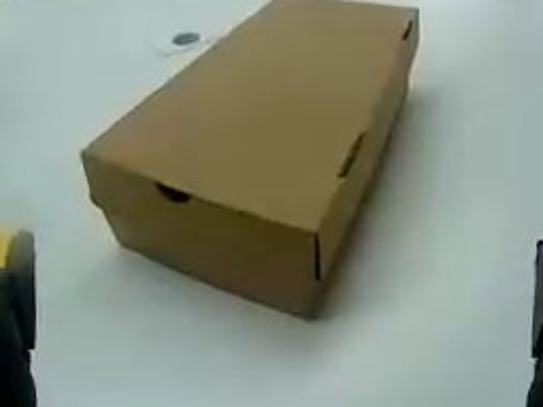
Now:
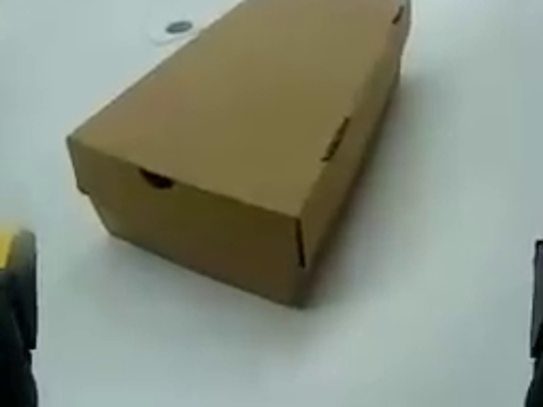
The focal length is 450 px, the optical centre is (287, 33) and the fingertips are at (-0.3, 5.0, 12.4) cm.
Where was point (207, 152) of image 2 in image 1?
[222, 166]
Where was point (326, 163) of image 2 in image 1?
[342, 179]
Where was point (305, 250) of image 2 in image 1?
[321, 264]
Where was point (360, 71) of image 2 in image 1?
[373, 87]
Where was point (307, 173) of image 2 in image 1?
[324, 189]
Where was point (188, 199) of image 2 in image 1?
[204, 213]
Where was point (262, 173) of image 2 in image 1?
[278, 189]
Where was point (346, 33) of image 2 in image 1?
[356, 48]
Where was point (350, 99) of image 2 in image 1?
[365, 115]
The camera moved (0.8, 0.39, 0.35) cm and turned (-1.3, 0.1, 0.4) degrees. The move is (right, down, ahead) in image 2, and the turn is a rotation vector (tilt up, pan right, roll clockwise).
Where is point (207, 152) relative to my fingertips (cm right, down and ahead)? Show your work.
In image 1: (222, 166)
Lens distortion: small
Without the rotation = (222, 166) rotated by (1.3, -0.1, -0.4) degrees = (223, 155)
Disparity in x = 223 − 207 = 16 px
Pixels from centre = 223 − 287 = -64 px
Depth = (focal length × move right − pixels from centre × move ahead) / disparity = (450 × 0.8 − (-64) × 0.35) / 16 = (360 − (-22.4)) / 16 = 382.4 / 16 = 23.9 cm
Right of the camera ≈ -4.4 cm
Down from the camera ≈ 6.5 cm
Offset = (right, down, depth) − fingertips = (-4.4, 6.5, 23.9) − (-0.3, 5.0, 12.4) = (-4.1, 1.5, 11.5) cm
Would closing now pinch that exact spot? no
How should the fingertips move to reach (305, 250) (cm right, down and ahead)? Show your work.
In image 1: (321, 264)
Lens distortion: too large to triangulate
Estimated depth ≈ 20.5 cm
Right of the camera ≈ 0.9 cm
Down from the camera ≈ 10.7 cm
Offset = (right, down, depth) − fingertips = (0.9, 10.7, 20.5) − (-0.3, 5.0, 12.4) = (1.2, 5.7, 8.1) cm
Would closing now pinch that exact spot? no
